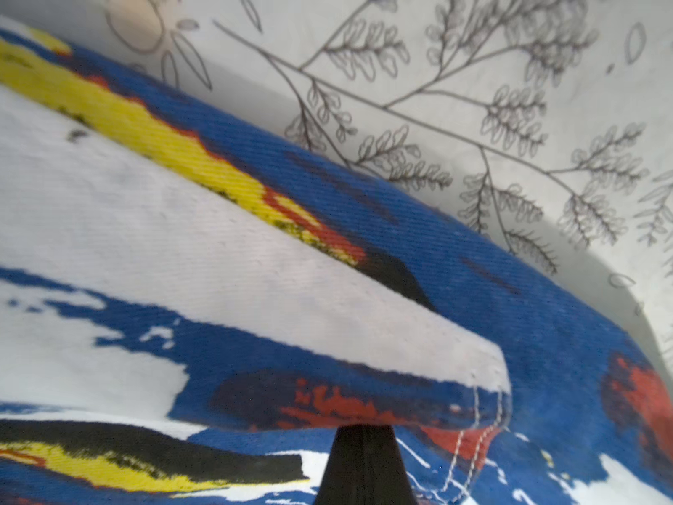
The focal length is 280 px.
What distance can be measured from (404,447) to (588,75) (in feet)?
0.370

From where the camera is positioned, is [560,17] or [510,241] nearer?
[560,17]

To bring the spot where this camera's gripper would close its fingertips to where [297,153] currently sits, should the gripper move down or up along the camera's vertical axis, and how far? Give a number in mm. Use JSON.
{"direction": "up", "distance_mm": 73}

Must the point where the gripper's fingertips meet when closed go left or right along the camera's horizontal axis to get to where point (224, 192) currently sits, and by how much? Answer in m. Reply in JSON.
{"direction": "left", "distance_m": 0.033}

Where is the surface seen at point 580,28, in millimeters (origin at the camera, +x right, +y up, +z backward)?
(54, 46, -58)

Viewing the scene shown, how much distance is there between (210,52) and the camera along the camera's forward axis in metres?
0.063

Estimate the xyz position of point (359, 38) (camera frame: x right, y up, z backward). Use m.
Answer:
(0.005, 0.043, -0.061)

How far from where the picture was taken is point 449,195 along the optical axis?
77 mm

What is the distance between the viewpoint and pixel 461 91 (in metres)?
0.065

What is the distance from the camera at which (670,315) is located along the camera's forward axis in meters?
0.098

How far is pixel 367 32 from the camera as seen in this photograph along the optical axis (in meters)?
0.060

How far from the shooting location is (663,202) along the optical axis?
0.077 m

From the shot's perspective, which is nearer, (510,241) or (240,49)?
(240,49)

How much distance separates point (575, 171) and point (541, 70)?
0.028 metres

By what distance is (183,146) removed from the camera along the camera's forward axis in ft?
0.212

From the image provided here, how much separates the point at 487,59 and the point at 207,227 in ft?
0.239

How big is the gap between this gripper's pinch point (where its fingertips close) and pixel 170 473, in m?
0.079

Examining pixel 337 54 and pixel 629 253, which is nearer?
pixel 337 54

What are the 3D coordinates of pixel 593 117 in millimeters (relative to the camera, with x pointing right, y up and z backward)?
(65, 32, -67)

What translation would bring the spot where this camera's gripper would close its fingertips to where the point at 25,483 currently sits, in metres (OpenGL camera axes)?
(-0.119, -0.027, -0.016)

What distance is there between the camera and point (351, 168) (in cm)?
7.4

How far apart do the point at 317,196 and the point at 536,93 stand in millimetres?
57

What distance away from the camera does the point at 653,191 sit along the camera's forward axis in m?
0.076

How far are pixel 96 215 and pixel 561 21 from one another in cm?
10.7

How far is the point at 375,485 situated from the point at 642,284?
0.110m
